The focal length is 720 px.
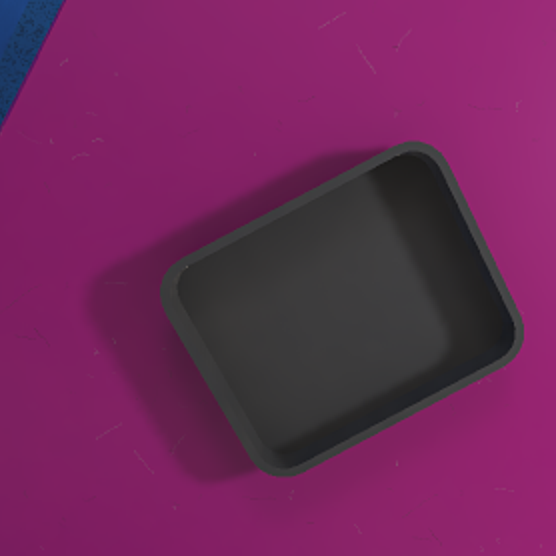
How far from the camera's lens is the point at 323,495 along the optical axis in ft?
1.195

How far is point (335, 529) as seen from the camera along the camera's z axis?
0.366m

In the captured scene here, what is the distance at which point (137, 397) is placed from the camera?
361 mm

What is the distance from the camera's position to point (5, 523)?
1.210 ft

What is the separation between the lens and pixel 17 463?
0.365 meters

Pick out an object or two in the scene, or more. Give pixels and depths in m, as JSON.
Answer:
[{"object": "tray", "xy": [345, 311], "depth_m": 0.352}]

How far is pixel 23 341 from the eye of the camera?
359 millimetres

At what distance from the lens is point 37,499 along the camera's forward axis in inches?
14.45
